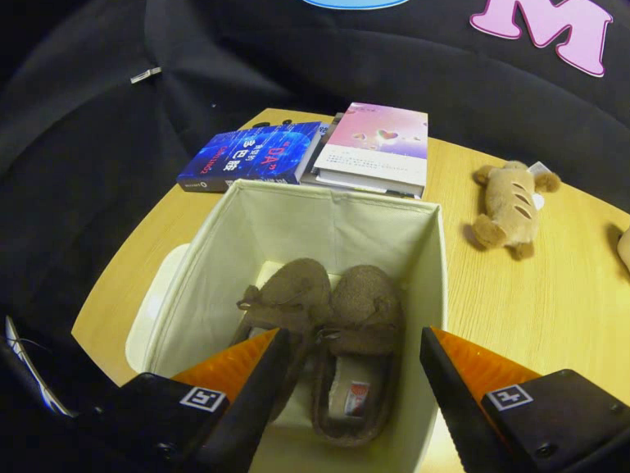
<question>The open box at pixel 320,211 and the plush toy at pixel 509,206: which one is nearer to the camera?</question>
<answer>the open box</answer>
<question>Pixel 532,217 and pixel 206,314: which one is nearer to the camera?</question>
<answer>pixel 206,314</answer>
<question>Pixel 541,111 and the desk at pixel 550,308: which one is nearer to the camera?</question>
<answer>the desk at pixel 550,308</answer>
